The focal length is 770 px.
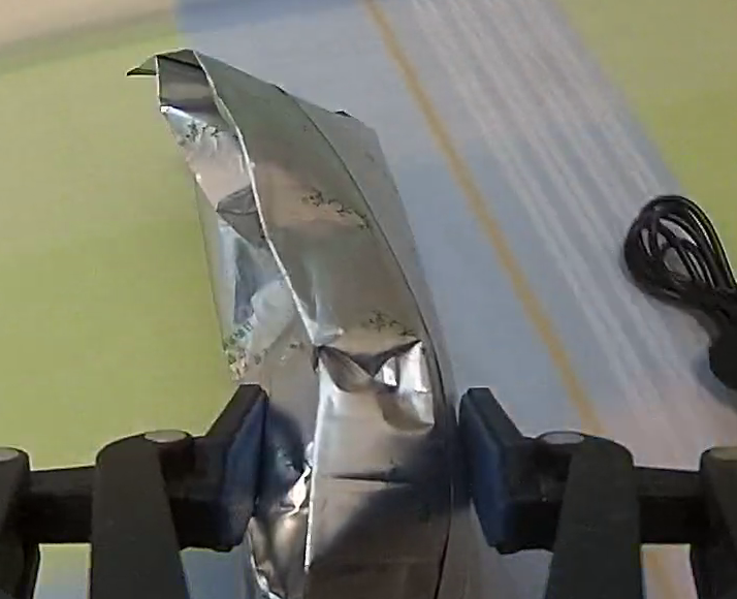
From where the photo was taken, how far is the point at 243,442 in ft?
0.374

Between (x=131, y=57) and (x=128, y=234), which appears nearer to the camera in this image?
(x=128, y=234)

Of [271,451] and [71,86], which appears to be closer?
[271,451]

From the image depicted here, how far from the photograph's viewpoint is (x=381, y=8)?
10.52 inches

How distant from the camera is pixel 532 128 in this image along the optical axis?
0.253 metres

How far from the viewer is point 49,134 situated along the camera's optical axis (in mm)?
225

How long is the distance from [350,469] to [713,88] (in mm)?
239

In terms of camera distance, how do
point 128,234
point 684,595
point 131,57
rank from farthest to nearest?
1. point 131,57
2. point 128,234
3. point 684,595

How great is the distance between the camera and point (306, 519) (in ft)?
0.372

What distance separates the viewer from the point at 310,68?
0.251 metres

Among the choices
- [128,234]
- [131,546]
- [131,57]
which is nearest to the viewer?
[131,546]

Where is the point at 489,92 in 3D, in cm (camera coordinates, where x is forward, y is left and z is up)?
(25.7, -4.2, 7.1)

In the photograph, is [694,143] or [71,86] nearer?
[71,86]

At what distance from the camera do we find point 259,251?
0.425 feet

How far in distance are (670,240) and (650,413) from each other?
55mm

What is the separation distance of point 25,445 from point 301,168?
0.352ft

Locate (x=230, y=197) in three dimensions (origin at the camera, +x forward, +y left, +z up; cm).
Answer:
(13.4, 2.4, 1.8)

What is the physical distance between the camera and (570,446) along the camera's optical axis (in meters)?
0.104

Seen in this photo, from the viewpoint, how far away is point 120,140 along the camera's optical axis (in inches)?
8.96

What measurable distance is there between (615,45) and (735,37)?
0.219 feet

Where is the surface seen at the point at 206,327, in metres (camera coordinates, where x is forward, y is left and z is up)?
(0.206, 0.044, -0.008)

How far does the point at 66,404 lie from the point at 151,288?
0.133 ft

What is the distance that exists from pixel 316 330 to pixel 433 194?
0.121 m
